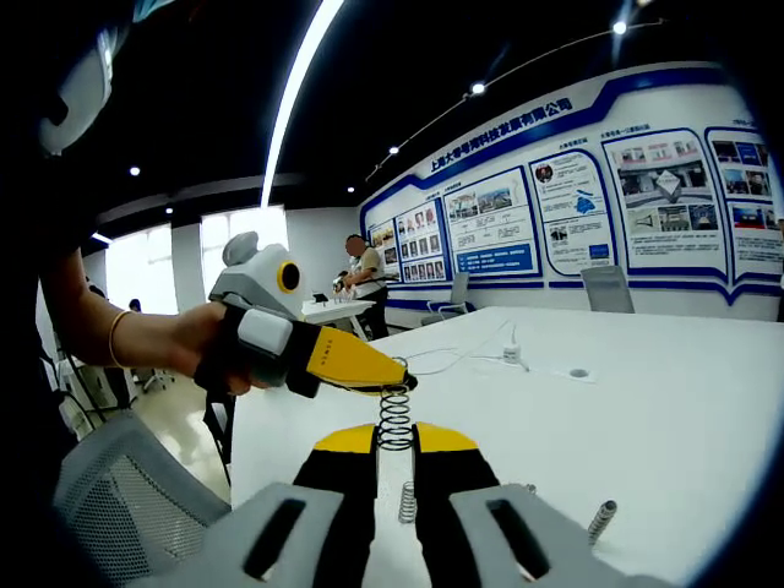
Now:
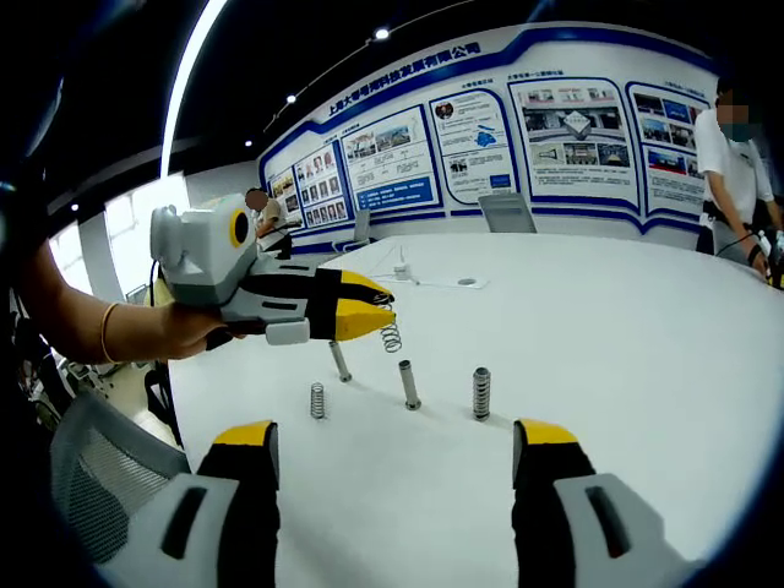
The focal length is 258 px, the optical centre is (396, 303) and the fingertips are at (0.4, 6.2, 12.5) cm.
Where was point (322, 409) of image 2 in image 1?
[412, 512]
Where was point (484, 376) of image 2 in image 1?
[611, 511]
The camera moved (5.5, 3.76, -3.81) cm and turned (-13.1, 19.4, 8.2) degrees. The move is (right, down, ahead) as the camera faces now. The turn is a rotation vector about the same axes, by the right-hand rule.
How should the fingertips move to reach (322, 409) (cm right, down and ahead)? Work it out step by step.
Same point in image 1: (412, 512)
Lens distortion: too large to triangulate
Depth by eye ~ 27.0 cm
Right of the camera ~ -8.5 cm
Down from the camera ~ 12.2 cm
From the fingertips = (right, down, depth) - fingertips = (-8.5, 12.2, 27.0) - (0.4, 6.2, 12.5) = (-8.9, 6.0, 14.5) cm
Is that point where the fingertips would close? no
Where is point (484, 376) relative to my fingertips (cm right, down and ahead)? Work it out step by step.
Same point in image 1: (611, 511)
Lens distortion: too large to triangulate
Depth by eye ~ 20.0 cm
Right of the camera ~ 7.3 cm
Down from the camera ~ 6.1 cm
From the fingertips = (right, down, depth) - fingertips = (7.3, 6.1, 20.0) - (0.4, 6.2, 12.5) = (6.9, -0.1, 7.5) cm
Is that point where the fingertips would close? no
